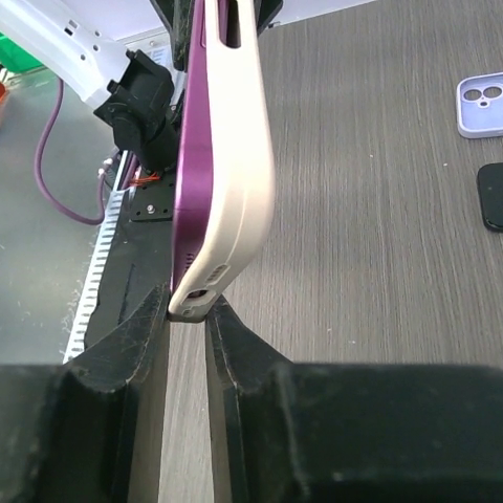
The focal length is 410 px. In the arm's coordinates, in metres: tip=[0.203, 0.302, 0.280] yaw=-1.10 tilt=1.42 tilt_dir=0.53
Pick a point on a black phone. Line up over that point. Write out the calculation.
Black phone: at (501, 180)
Spot straight below the gripper: (296, 413)
Gap right in the image ~ 0.214 m
Gap up in the image ~ 0.187 m
Image right, in the arm's axes = (cos(yaw), sin(yaw)) = (cos(-1.10), sin(-1.10)) = (0.454, -0.891)
Image up, in the arm's axes = (-sin(yaw), cos(yaw)) = (0.891, 0.454)
Move = gap right * image right + gap up * image up = 0.214 * (0.454, -0.891) + 0.187 * (0.891, 0.454) = (0.264, -0.106) m
New position = tip + move = (0.203, 0.302) + (0.264, -0.106) = (0.467, 0.196) m
Distance to move = sqrt(0.264**2 + (-0.106)**2) = 0.284 m
Already lined up (within 0.02 m)? 0.284 >= 0.02, so no
